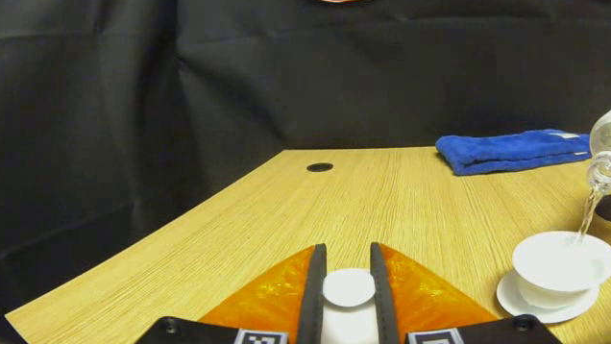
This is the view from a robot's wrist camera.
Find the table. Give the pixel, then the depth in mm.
(x=401, y=200), 459 mm
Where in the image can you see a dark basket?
I'd need a view that shows the dark basket, and this one doesn't.
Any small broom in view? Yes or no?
no
